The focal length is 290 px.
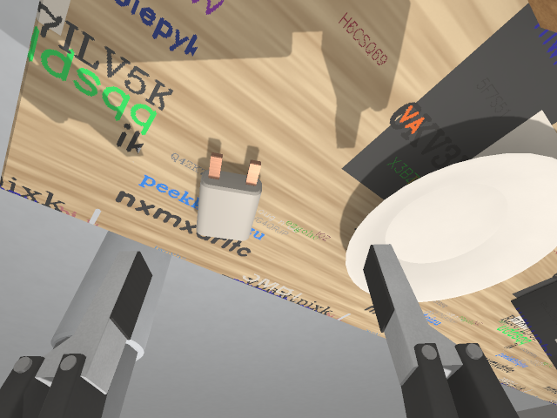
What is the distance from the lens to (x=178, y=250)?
9.14 inches

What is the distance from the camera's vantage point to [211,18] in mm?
127

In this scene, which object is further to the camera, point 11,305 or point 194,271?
point 11,305

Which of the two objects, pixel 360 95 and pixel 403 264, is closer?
pixel 360 95

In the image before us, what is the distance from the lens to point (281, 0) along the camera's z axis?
12.3 cm

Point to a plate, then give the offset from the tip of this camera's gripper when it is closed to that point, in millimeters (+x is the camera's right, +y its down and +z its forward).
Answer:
[465, 225], offset (150, -13, 78)

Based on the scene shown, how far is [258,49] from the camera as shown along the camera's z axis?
0.136 m

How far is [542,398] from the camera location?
23.40 inches

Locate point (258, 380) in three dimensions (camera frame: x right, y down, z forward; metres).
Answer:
(-0.154, 1.356, 2.309)

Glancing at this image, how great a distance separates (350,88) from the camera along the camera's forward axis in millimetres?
150

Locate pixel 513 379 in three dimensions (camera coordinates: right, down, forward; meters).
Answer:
(0.399, 0.289, 0.498)

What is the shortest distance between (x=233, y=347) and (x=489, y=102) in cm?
196.7

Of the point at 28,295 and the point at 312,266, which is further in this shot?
the point at 28,295

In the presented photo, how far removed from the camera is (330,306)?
30.2 cm

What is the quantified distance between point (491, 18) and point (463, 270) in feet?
0.624

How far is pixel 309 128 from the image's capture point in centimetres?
16.4

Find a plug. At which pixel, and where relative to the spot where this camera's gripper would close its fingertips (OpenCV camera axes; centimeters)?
(228, 201), offset (-2.0, -2.9, 3.5)

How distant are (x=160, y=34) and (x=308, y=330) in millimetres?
1796

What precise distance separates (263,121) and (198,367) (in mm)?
2290
